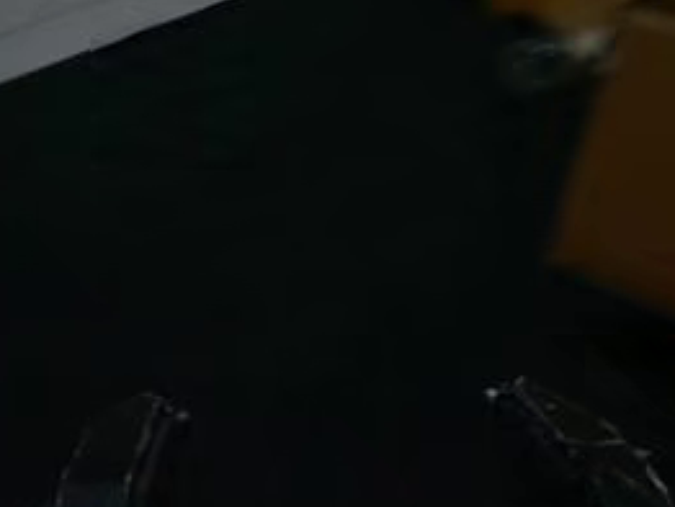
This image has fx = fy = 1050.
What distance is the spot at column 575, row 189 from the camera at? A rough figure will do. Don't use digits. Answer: Ninety-one centimetres
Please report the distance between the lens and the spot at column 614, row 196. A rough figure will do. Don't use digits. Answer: Eighty-nine centimetres
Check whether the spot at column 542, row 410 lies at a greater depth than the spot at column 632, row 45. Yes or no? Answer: No
